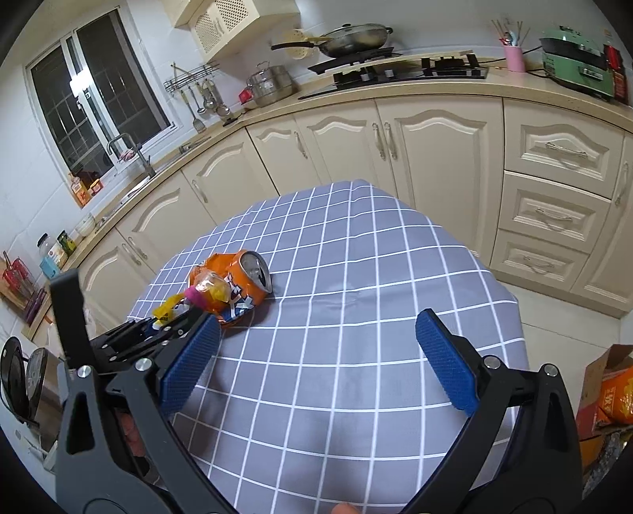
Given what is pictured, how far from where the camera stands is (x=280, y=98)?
4.565 feet

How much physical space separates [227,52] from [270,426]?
6.838ft

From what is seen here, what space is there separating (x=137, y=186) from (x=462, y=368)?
5.530 ft

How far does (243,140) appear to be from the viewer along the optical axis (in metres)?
1.248

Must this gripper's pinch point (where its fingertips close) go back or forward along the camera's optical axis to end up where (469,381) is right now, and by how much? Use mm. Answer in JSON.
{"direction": "back", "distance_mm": 68}

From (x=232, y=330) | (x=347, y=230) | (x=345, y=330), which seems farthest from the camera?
(x=347, y=230)

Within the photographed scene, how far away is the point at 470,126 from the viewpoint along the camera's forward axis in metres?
0.538

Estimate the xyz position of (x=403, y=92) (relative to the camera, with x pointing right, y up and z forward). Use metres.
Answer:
(0.257, 0.459, 0.601)

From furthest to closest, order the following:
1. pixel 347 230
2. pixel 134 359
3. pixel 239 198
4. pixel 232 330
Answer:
pixel 239 198
pixel 347 230
pixel 232 330
pixel 134 359

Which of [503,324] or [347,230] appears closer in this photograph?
[503,324]

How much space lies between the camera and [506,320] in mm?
150

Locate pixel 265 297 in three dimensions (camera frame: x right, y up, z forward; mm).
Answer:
(-61, -61, 272)

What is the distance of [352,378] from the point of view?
171 mm

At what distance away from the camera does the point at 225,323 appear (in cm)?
23.9

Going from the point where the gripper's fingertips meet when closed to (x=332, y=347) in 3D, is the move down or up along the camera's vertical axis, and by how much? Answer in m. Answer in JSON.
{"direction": "down", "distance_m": 0.053}

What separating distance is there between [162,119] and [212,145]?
75.7 cm

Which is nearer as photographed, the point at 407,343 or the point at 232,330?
the point at 407,343

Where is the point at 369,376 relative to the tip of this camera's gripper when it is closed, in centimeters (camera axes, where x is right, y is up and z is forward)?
(3.9, -6.7, 3.8)

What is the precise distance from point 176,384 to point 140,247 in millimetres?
1220

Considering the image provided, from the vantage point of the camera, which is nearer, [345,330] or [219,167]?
[345,330]

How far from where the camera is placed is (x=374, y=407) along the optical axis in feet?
0.483

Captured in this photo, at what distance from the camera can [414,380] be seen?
0.151m

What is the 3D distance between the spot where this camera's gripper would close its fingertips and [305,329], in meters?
0.104

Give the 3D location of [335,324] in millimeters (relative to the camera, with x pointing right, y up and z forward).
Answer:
(16, -74, 215)

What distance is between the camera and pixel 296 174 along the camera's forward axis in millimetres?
1250

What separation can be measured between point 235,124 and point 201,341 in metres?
1.358

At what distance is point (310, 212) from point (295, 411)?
0.275 m
